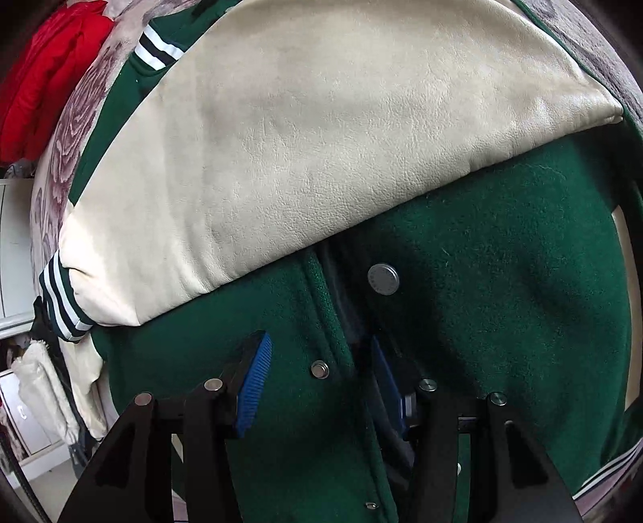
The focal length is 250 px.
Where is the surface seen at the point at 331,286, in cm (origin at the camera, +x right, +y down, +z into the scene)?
(0.5, 0.6, 11.3)

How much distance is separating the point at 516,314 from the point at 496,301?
0.040 feet

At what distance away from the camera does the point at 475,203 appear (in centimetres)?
8.5

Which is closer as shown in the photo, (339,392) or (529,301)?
(529,301)

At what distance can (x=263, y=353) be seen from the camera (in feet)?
0.351

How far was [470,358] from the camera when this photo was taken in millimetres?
88

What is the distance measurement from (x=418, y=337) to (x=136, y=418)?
4.43 inches

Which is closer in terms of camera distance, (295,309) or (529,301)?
(529,301)

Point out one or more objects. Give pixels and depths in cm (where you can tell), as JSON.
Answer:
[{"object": "largest", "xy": [384, 279]}, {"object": "green varsity jacket", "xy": [502, 290], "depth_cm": 8.3}]

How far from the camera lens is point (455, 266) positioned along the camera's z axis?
0.090 m

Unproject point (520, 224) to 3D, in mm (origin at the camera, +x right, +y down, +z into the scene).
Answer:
(85, -20, 78)

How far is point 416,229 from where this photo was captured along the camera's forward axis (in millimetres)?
95

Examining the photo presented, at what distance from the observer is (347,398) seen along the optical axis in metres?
0.109

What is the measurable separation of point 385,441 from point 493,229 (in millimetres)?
113

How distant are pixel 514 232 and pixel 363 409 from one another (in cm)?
10.6

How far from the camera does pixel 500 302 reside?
8.3 centimetres

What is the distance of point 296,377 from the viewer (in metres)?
0.117
